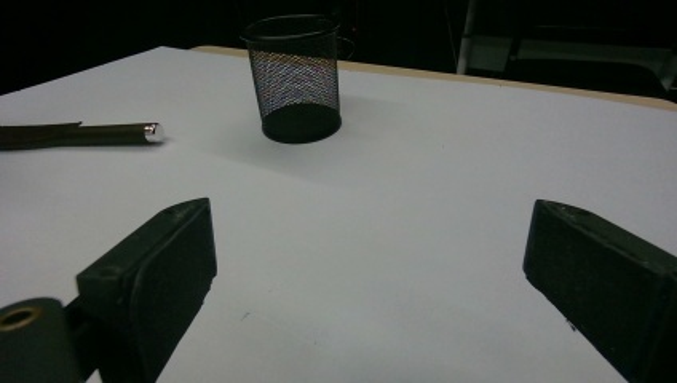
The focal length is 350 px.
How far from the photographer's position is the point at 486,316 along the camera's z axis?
178mm

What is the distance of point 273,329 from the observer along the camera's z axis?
0.588ft

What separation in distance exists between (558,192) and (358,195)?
0.148 m

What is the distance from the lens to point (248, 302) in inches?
7.60

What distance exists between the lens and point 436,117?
0.363 meters

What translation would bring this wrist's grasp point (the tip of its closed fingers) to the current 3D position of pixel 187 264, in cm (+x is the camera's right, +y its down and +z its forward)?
(-4.2, 1.0, -3.6)

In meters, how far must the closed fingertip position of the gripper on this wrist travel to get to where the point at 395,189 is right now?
0.161

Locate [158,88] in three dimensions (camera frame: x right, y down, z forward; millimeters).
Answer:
(-243, -139, 470)

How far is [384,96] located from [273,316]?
304 millimetres

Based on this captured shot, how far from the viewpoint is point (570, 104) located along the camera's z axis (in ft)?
1.218

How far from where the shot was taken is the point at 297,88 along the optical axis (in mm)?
303

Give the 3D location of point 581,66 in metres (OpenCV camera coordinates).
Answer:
(0.740, -0.378, 1.044)

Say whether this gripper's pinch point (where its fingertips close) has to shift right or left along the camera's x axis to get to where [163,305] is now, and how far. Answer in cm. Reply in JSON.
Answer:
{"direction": "left", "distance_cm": 4.3}

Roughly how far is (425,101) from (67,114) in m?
0.425

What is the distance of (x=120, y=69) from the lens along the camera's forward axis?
0.542m

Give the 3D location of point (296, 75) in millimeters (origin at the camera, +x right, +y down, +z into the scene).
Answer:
(-35, -98, 296)

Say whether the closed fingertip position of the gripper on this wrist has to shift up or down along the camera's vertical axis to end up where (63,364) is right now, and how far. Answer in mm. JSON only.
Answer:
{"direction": "down", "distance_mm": 17}

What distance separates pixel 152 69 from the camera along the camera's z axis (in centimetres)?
53.7

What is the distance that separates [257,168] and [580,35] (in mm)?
1014

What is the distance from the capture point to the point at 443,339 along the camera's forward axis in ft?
0.559

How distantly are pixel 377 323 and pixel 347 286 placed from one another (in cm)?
2.8

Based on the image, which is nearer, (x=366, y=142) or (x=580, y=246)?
(x=580, y=246)

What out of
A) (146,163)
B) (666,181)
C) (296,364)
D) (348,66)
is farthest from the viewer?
(348,66)

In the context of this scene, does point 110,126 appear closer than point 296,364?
No

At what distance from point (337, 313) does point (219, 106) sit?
316mm

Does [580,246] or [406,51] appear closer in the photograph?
[580,246]

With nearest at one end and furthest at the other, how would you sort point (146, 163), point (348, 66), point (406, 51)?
point (146, 163) → point (348, 66) → point (406, 51)
